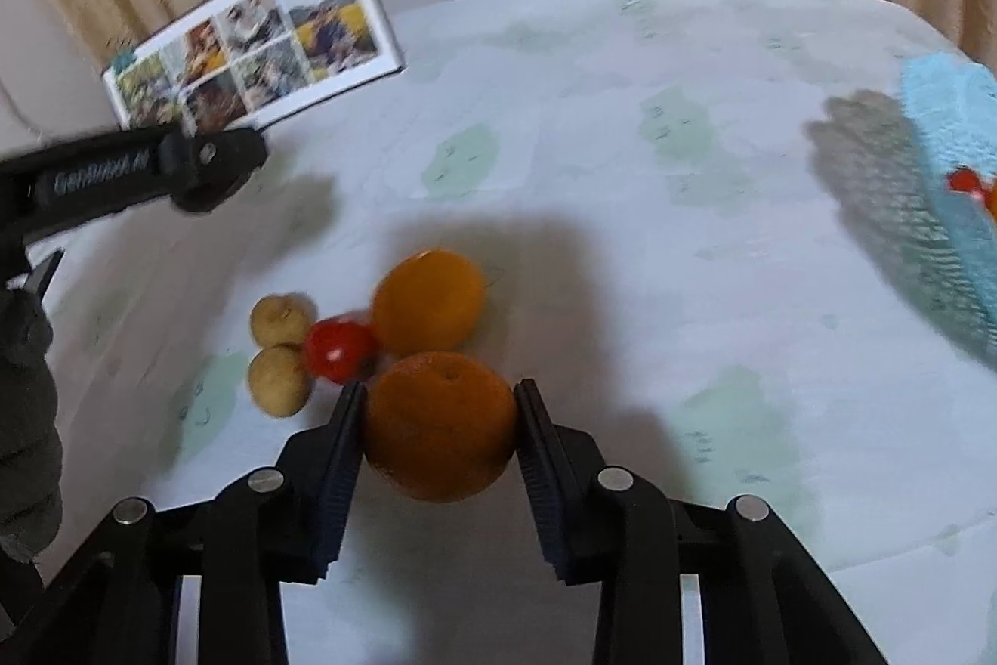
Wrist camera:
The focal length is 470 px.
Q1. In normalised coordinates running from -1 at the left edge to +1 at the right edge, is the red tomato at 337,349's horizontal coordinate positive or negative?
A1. Negative.

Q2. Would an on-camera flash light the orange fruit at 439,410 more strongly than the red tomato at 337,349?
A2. Yes.

